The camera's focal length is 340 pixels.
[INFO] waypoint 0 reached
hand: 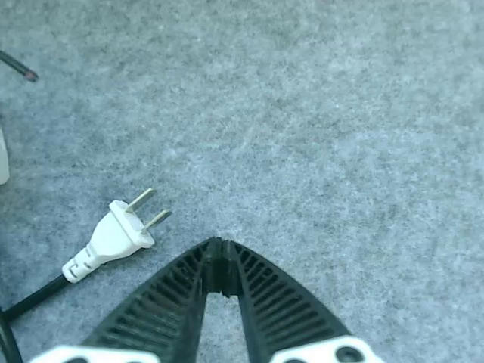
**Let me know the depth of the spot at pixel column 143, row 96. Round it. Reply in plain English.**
Roughly 17 cm from the viewpoint.

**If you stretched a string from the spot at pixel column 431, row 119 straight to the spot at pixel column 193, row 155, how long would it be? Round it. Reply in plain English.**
The distance is about 12 cm.

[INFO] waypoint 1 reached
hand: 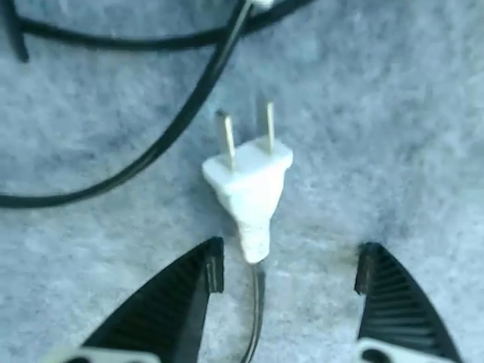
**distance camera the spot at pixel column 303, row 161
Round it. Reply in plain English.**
It's roughly 11 cm from the lens.

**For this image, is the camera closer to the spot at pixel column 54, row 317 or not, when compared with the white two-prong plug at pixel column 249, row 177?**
Nope

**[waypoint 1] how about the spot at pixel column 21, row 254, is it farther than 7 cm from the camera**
Yep

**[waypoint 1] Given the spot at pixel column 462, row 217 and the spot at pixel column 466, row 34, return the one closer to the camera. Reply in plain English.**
The spot at pixel column 466, row 34 is in front.

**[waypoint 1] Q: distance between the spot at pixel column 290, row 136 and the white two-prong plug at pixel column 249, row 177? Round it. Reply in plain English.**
Roughly 2 cm.

